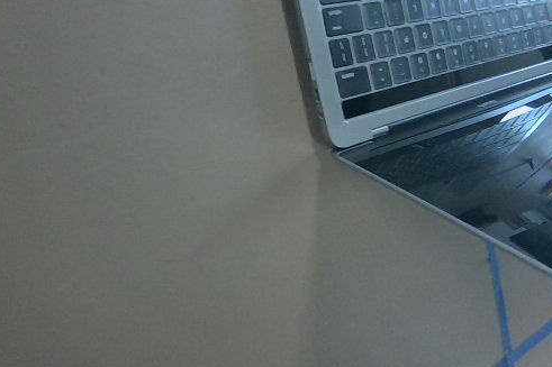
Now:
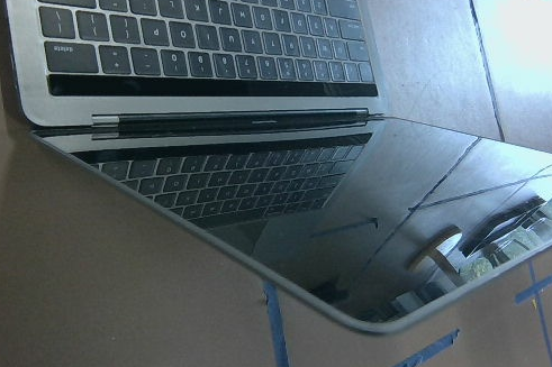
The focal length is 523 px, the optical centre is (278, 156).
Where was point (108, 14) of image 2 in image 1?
[372, 33]
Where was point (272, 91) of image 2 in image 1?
[491, 71]
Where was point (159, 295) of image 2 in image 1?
[419, 266]
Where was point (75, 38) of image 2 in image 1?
[354, 63]
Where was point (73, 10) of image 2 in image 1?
[350, 37]
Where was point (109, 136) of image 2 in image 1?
[382, 144]
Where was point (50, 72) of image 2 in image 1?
[341, 99]
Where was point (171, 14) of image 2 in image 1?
[414, 18]
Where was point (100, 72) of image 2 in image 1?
[372, 89]
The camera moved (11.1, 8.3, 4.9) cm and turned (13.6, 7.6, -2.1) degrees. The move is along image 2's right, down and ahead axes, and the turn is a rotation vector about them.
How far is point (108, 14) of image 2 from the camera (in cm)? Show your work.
Match in image 1: (372, 33)
Lens distortion: small
Corrected for the turn = (372, 33) rotated by (-13.6, -7.6, 2.1) degrees = (302, 162)
Parallax in x = 302 - 108 = 194 px
Pixels from centre = 302 - 278 = 24 px
Depth = (focal length × move right - pixels from centre × move ahead) / parallax = (523 × 11.1 - 24 × 4.9) / 194 = (5805.3 - 117.6) / 194 = 5687.7 / 194 = 29.3 cm
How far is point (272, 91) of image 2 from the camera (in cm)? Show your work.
Match in image 1: (491, 71)
Lens distortion: small
Corrected for the turn = (491, 71) rotated by (-13.6, -7.6, 2.1) degrees = (413, 203)
Parallax in x = 413 - 272 = 141 px
Pixels from centre = 413 - 278 = 135 px
Depth = (focal length × move right - pixels from centre × move ahead) / parallax = (523 × 11.1 - 135 × 4.9) / 141 = (5805.3 - 661.5) / 141 = 5143.8 / 141 = 36.5 cm
